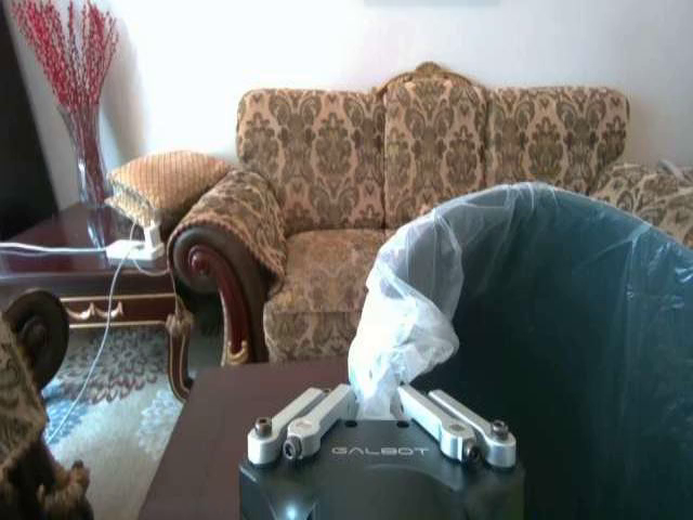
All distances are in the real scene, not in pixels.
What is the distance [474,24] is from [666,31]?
111.7 cm

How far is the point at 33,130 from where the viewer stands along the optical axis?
1917mm

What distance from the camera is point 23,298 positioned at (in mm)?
849

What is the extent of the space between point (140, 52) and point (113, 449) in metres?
1.496

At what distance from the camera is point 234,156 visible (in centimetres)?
205.0

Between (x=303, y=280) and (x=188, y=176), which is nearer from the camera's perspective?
(x=303, y=280)

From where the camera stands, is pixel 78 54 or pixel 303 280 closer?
pixel 303 280

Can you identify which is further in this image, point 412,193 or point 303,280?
point 412,193

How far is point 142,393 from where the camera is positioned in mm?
1592

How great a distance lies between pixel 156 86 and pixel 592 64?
248.8 centimetres

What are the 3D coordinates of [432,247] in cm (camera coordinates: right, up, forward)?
(5.1, 0.6, 21.8)

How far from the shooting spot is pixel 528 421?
268 mm

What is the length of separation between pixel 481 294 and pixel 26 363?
105.5 centimetres

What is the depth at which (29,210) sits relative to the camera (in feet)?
6.155

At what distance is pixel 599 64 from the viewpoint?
204.1cm

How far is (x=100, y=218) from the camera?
1763mm

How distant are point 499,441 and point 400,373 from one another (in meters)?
0.059

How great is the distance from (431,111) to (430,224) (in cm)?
169.3

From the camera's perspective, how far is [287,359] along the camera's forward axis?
133.1 cm

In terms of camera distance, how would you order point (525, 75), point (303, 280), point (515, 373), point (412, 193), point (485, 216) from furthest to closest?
point (525, 75) > point (412, 193) > point (303, 280) > point (515, 373) > point (485, 216)

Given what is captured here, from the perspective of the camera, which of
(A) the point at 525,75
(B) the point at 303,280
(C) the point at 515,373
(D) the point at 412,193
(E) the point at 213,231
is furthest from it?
(A) the point at 525,75

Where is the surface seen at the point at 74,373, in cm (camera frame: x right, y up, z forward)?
(-133.3, -40.7, 168.0)

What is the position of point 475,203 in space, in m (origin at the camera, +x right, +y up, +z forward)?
(0.082, 0.029, 0.232)
